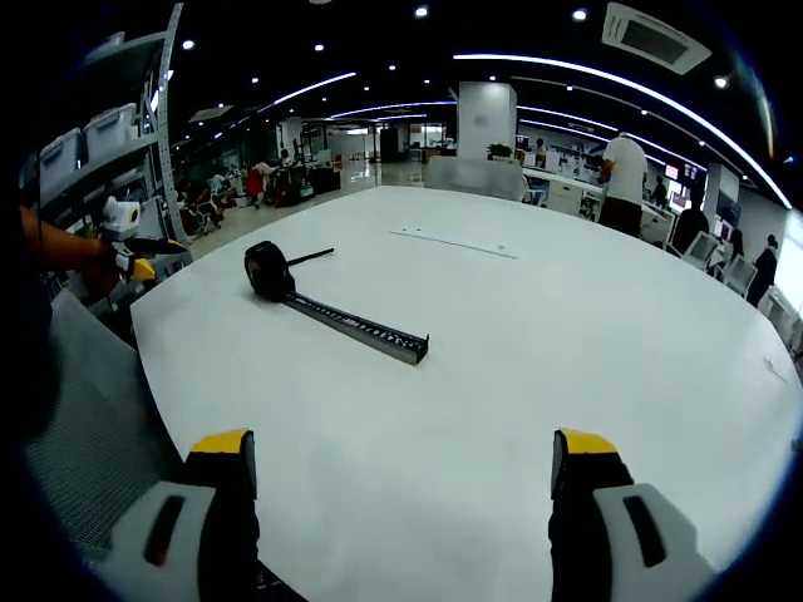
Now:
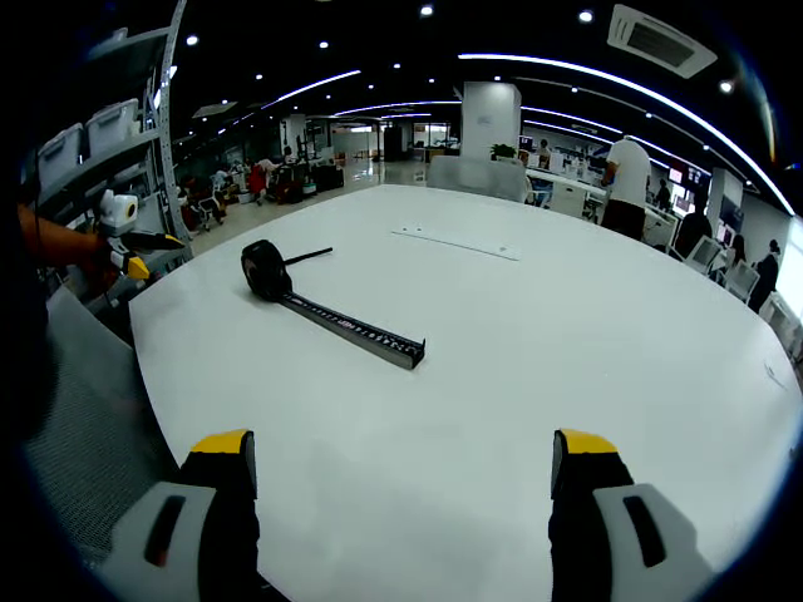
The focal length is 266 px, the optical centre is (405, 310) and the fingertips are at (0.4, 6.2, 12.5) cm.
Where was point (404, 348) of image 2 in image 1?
[408, 343]
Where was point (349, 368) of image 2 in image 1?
[354, 364]
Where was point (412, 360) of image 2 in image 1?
[416, 355]
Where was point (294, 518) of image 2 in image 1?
[296, 516]
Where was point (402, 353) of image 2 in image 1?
[406, 348]
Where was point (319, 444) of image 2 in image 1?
[322, 442]
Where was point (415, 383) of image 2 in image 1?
[419, 379]
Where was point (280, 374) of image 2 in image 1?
[286, 372]
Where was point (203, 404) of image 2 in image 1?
[208, 403]
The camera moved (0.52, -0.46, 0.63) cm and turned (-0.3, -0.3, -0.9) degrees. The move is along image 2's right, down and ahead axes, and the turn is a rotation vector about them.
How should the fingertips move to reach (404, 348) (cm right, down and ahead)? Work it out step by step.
Match in image 1: (408, 343)
Lens distortion: small
With the camera's turn undone = (408, 343) rotated by (0.3, 0.3, 0.9) degrees = (409, 342)
Disparity in y = 342 - 348 = -6 px, too small to triangulate
Depth by eye ≈ 27.6 cm
Right of the camera = (x - centre x) · depth / focal length = (404 - 405) · 27.6 / 266 = -0.1 cm
Down from the camera = (y - centre y) · depth / focal length = (348 - 310) · 27.6 / 266 = 3.9 cm
Offset = (right, down, depth) - fingertips = (-0.1, 3.9, 27.6) - (0.4, 6.2, 12.5) = (-0.5, -2.3, 15.1) cm
If I closed now, would that point be between the fingertips? no
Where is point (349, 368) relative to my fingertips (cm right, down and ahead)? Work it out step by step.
Match in image 1: (354, 364)
Lens distortion: small
With the camera's turn undone = (354, 364) rotated by (0.3, 0.3, 0.9) degrees = (355, 362)
Disparity in x = 355 - 349 = 6 px, too small to triangulate
Depth by eye ≈ 27.1 cm
Right of the camera ≈ -5.9 cm
Down from the camera ≈ 6.1 cm
Offset = (right, down, depth) - fingertips = (-5.9, 6.1, 27.1) - (0.4, 6.2, 12.5) = (-6.3, -0.1, 14.6) cm
If I closed now, would that point be between the fingertips? no
